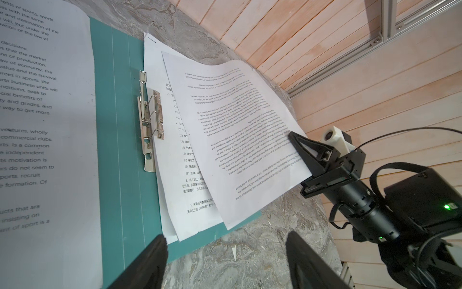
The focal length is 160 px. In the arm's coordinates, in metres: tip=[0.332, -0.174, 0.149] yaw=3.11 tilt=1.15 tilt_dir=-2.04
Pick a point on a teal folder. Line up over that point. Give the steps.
Teal folder: pixel (129, 198)
Going straight down, the gripper lands at: (141, 244)
Error right in the image ≈ -0.025 m
Error up in the image ≈ 0.044 m
Image right, in the arm's axes = (cos(yaw), sin(yaw)) = (cos(3.11), sin(3.11)) = (-1.000, 0.032)
Image up, in the arm's axes = (-sin(yaw), cos(yaw)) = (-0.032, -1.000)
Move = error right × image right + error up × image up = -0.025 × (-1.000, 0.032) + 0.044 × (-0.032, -1.000) = (0.024, -0.045) m
Target = tip + move = (0.332, -0.174) + (0.024, -0.045) = (0.356, -0.219) m
Distance to move = √(0.024² + (-0.045)²) = 0.051 m
Already lined up (within 0.02 m)? 0.051 ≥ 0.02, so no
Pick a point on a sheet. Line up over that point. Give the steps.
Sheet: pixel (239, 121)
Going straight down, the gripper lands at: (141, 244)
Error right in the image ≈ 0.126 m
Error up in the image ≈ 0.200 m
Image right, in the arm's axes = (cos(yaw), sin(yaw)) = (cos(3.11), sin(3.11)) = (-1.000, 0.032)
Image up, in the arm's axes = (-sin(yaw), cos(yaw)) = (-0.032, -1.000)
Move = error right × image right + error up × image up = 0.126 × (-1.000, 0.032) + 0.200 × (-0.032, -1.000) = (-0.132, -0.196) m
Target = tip + move = (0.332, -0.174) + (-0.132, -0.196) = (0.200, -0.370) m
Distance to move = √((-0.132)² + (-0.196)²) = 0.236 m
Already lined up (within 0.02 m)? 0.236 ≥ 0.02, so no
